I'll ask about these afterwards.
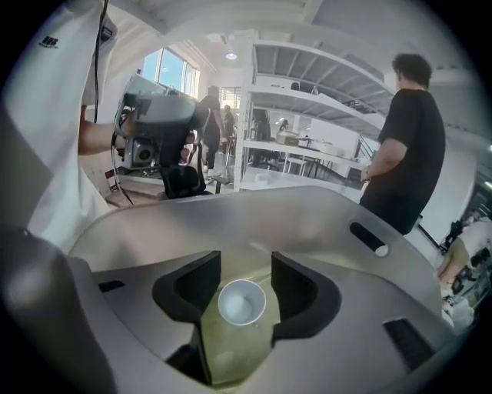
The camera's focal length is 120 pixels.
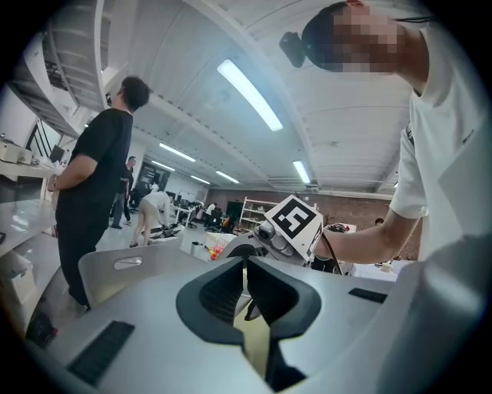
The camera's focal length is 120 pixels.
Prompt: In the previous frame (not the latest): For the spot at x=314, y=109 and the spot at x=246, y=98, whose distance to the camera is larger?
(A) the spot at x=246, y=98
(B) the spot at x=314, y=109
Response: (B)

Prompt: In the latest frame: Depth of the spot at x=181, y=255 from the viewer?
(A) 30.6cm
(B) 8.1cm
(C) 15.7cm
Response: (A)

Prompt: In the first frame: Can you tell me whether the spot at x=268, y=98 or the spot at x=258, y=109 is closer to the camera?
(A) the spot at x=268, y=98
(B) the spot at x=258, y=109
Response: (A)

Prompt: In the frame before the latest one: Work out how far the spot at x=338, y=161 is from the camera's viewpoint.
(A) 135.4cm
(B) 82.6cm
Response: (B)

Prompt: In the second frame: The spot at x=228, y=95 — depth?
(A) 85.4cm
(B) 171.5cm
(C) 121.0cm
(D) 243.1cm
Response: (C)

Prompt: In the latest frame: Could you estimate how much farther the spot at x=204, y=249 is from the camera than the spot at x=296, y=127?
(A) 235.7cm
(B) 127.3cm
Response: (B)

